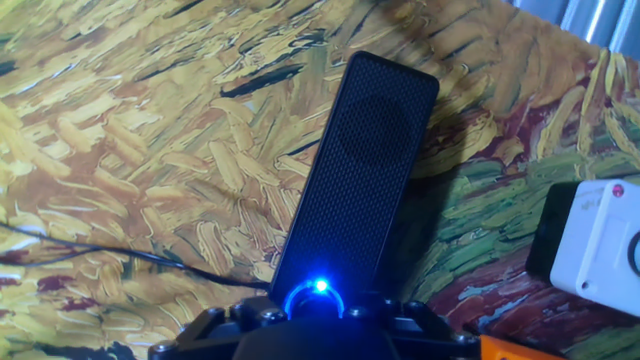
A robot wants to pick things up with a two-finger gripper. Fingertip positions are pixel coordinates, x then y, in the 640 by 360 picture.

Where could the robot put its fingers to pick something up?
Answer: [[295, 164], [411, 204]]

